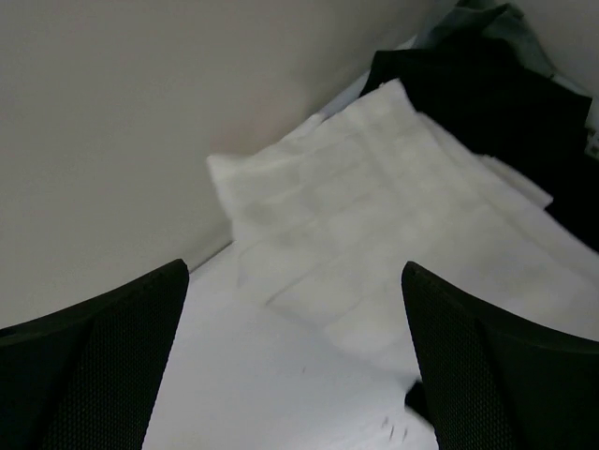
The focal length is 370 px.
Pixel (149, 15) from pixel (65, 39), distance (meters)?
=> Around 0.063 m.
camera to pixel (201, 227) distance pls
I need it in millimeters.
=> It's roughly 524 mm from the lens.
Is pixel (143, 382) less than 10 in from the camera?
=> Yes
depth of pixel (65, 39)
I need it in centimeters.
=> Its depth is about 26.8 cm.
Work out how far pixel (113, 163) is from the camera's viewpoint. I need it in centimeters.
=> Estimated at 37.3 cm.
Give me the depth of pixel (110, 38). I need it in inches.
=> Depth: 11.0 in.
